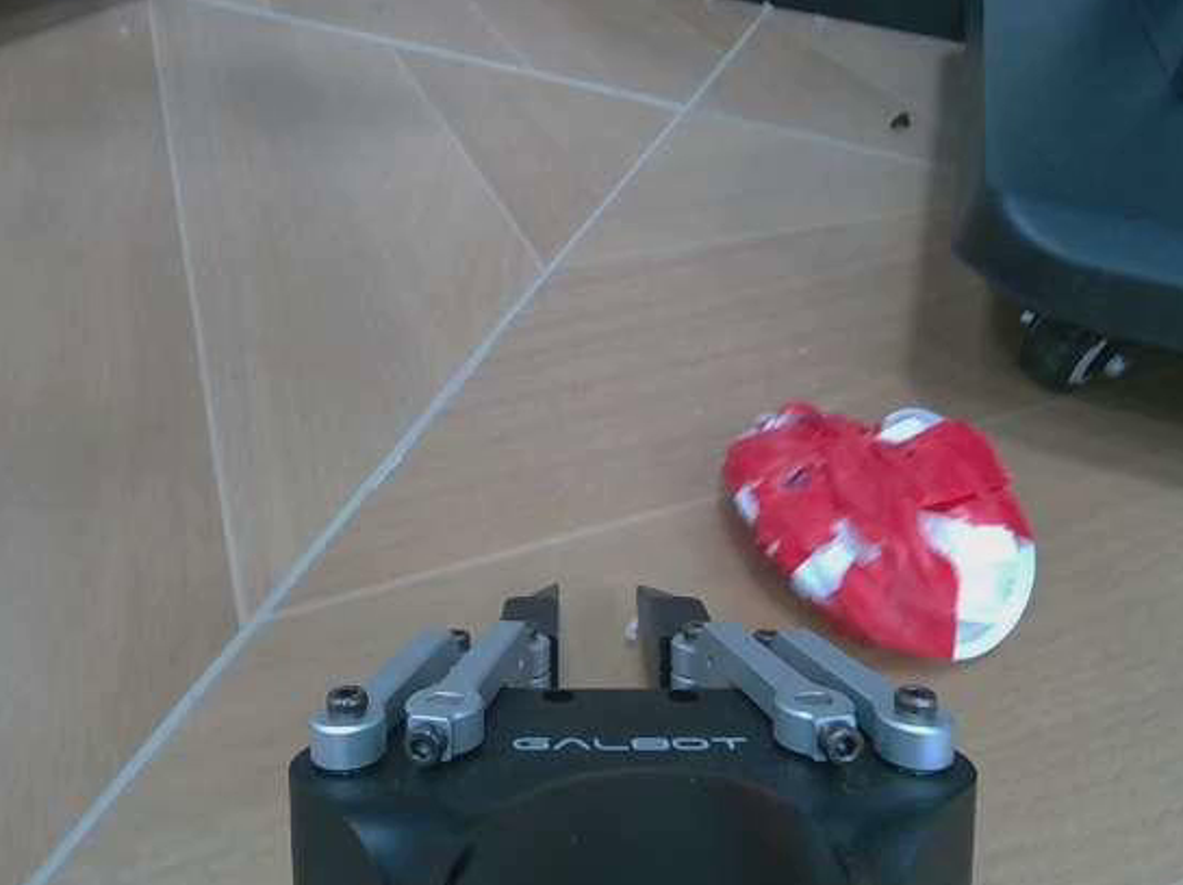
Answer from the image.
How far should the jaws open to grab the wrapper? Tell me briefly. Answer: Around 0.077 metres, I'd say.
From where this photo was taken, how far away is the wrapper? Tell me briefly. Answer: Estimated at 0.225 metres.
